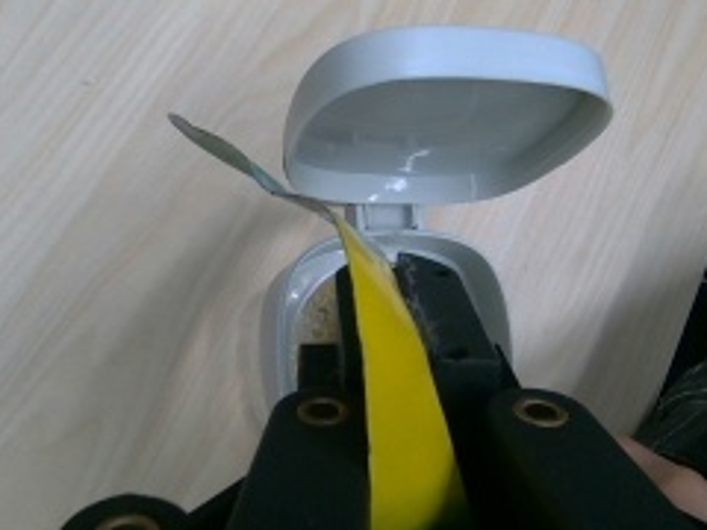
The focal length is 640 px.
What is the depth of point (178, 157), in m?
0.291
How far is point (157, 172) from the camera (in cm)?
28.7
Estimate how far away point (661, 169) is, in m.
0.348
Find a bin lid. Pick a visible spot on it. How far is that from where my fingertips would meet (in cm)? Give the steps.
Where the fingertips would meet: at (394, 304), depth ≈ 11.2 cm
Bin lid: at (443, 113), depth ≈ 15.6 cm
Ahead = object depth - fingertip depth = 15.6 - 11.2 = 4.4 cm
Right of the fingertips ≈ 1.6 cm
Down from the fingertips ≈ -4.4 cm
Total distance = √(ahead² + right² + down²) = √(4.4² + 1.6² + (-4.4)²) = 6.4 cm
